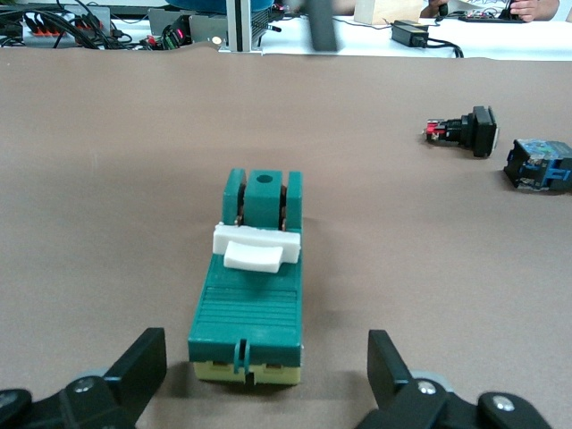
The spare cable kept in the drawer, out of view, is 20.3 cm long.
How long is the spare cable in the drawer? 20.3 cm
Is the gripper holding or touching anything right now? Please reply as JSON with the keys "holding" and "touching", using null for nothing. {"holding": null, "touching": null}
Which one is more in the foreground, the dark-green rectangular load switch located at column 252, row 286 or pixel column 162, row 261? dark-green rectangular load switch located at column 252, row 286
Which one is more distant from the lens: pixel column 201, row 315 or pixel column 279, row 234? pixel column 279, row 234
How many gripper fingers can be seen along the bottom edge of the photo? Two gripper fingers can be seen.
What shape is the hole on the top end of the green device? Round, like an oval
